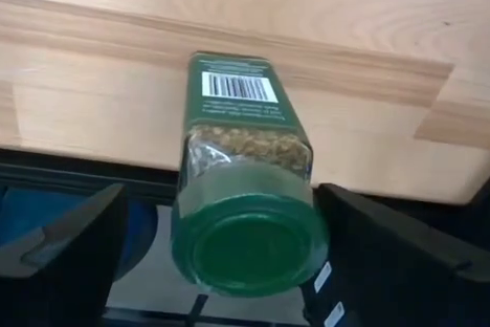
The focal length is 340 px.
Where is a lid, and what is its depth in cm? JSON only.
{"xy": [249, 243], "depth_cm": 9.3}
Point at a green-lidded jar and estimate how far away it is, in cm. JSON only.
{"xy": [244, 159], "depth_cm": 10.6}
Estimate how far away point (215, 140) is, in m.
0.109
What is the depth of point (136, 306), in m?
1.794
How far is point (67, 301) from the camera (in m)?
0.065
